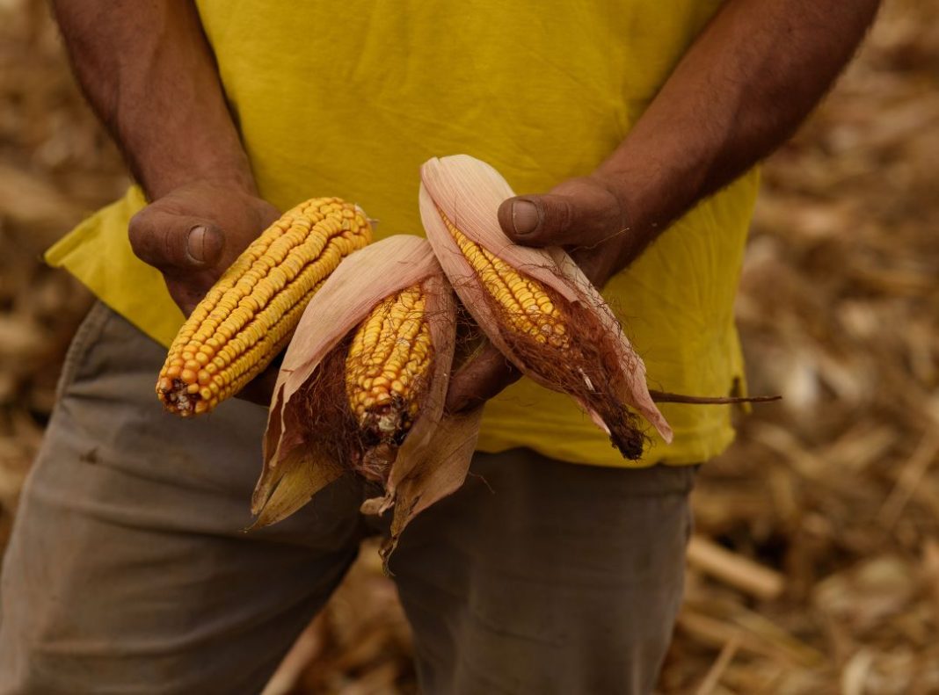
<question>Does the width of the ear of corn @ column 535, row 301 exceed 1 inch?</question>
<answer>yes</answer>
<question>I'm curious how long the ear of corn @ column 535, row 301 is.</question>
<answer>My estimate is 7.9 inches.</answer>
